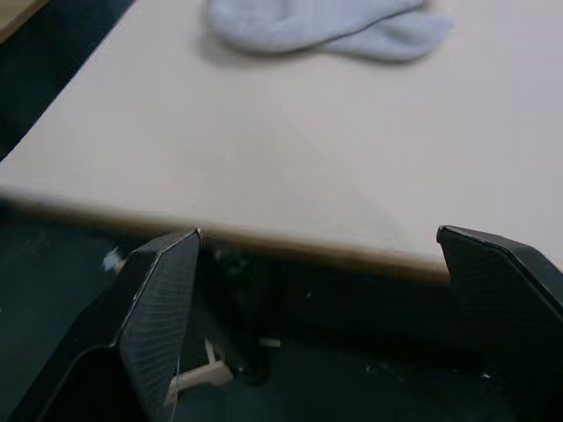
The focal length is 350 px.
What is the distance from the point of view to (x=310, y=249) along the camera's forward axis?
181mm

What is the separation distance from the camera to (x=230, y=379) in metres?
0.800

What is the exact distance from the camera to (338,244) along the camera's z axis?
0.577 ft

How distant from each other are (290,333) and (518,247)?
727mm

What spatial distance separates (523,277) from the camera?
67 mm

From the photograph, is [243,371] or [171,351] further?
[243,371]

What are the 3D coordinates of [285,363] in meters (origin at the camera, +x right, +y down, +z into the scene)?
(0.009, 0.365, 0.815)

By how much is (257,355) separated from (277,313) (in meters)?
0.100

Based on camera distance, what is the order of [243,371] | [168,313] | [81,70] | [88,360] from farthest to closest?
1. [243,371]
2. [81,70]
3. [168,313]
4. [88,360]

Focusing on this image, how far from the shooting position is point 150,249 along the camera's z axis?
0.264ft

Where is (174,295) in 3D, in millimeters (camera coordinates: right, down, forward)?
(-25, 20, 80)

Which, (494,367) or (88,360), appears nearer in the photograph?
(88,360)

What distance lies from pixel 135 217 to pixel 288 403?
74.0 centimetres

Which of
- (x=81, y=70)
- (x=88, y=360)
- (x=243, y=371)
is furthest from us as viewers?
(x=243, y=371)

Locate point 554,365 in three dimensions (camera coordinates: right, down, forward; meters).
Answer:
(0.049, 0.028, 0.061)

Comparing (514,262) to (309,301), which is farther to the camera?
(309,301)

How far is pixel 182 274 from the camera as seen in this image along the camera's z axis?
0.288ft

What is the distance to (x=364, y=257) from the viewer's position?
0.567 ft

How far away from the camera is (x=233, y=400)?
788mm

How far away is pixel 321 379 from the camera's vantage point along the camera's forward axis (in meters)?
0.800

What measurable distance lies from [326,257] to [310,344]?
691 mm

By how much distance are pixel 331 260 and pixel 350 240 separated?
0.015m

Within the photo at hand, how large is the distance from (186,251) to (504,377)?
3.15 inches
